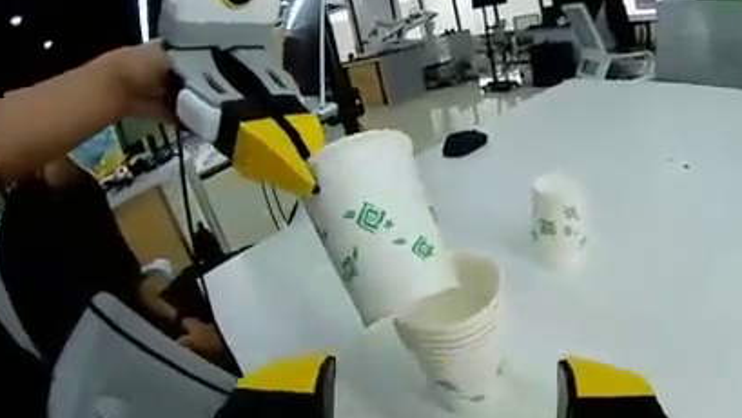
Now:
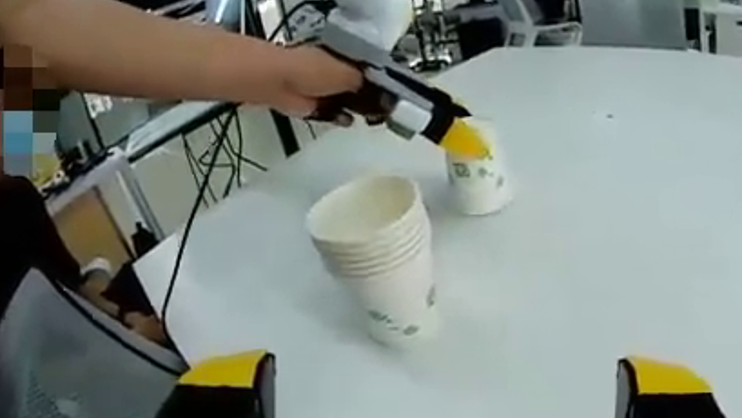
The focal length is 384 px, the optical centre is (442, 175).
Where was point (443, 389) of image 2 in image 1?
out of view
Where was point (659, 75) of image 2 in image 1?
[732, 120]
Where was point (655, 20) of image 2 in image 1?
[727, 55]
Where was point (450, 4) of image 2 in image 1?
[523, 24]
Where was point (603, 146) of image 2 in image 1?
[677, 201]
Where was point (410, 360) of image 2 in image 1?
out of view
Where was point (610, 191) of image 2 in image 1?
[682, 254]
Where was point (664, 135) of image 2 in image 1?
[737, 192]
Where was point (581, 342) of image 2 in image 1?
hidden
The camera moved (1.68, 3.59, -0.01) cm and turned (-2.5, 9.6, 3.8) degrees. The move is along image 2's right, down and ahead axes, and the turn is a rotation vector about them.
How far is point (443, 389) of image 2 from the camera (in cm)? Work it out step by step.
Same point in image 1: out of view, so can't triangulate
Depth ~ 22.2 cm
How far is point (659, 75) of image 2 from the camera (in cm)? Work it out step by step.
Same point in image 1: (732, 120)
Lens distortion: too large to triangulate
Depth ~ 73.2 cm
